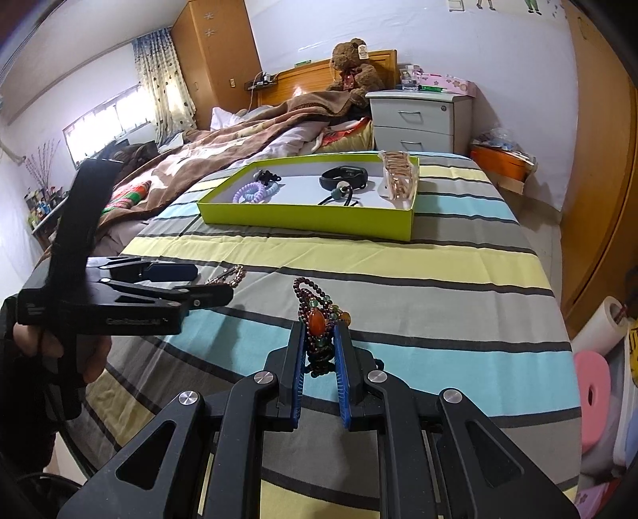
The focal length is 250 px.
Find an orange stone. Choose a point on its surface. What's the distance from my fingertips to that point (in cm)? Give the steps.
Where the fingertips would meet: pixel (319, 336), depth ~ 12.9 cm
Orange stone: pixel (315, 319), depth ~ 12.0 cm
Ahead = object depth - fingertip depth = 12.0 - 12.9 = -0.9 cm
Right of the fingertips ~ -0.2 cm
Down from the fingertips ~ -1.1 cm
Distance = sqrt(ahead**2 + right**2 + down**2) = sqrt((-0.9)**2 + (-0.2)**2 + (-1.1)**2) = 1.4 cm
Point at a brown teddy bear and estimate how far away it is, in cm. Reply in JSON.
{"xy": [359, 78], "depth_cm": 94.4}
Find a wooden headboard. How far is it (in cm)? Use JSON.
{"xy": [313, 76], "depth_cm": 142.0}
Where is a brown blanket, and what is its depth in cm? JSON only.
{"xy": [180, 177], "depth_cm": 72.9}
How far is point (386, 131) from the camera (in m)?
0.96
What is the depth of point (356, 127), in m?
1.01
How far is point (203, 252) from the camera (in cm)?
27.1
